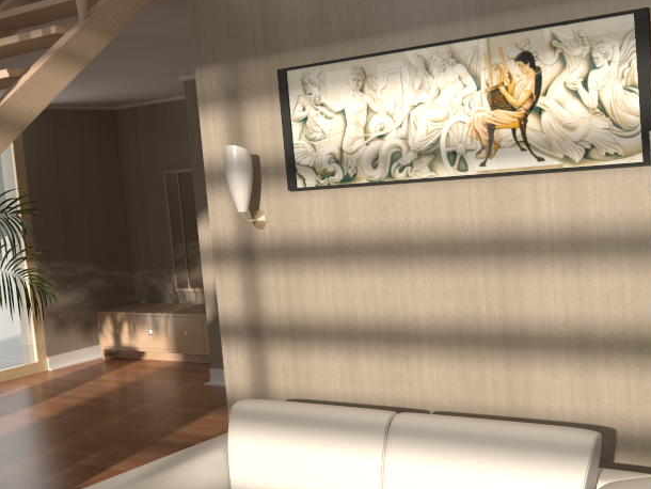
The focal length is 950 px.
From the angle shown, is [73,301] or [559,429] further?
[73,301]

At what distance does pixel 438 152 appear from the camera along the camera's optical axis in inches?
134

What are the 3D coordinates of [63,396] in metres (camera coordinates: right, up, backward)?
(-2.05, -1.19, -7.65)

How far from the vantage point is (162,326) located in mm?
8622

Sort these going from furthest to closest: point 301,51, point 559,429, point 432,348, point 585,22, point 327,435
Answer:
point 301,51 > point 432,348 > point 327,435 > point 585,22 > point 559,429

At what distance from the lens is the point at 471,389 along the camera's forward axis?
344cm

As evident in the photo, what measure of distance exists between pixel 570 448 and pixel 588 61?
1.24m

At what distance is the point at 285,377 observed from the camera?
401 cm

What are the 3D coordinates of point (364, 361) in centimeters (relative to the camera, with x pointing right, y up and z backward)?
(15, -46, -374)

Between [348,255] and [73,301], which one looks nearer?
[348,255]

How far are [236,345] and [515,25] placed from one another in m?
1.86

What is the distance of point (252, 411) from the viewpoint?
354 cm

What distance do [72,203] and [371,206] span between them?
6.06 metres

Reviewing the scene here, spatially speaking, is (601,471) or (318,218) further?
(318,218)

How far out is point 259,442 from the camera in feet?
11.4

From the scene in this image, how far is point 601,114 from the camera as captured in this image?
3004mm

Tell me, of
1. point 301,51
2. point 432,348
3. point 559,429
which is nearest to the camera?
point 559,429

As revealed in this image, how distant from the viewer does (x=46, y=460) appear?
583 centimetres

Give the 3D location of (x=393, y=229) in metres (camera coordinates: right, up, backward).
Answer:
(0.26, 0.06, -3.58)

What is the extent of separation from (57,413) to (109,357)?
216 centimetres

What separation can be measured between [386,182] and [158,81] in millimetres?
4453

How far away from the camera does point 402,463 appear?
3.08 metres

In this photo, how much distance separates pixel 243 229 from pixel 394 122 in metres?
0.90
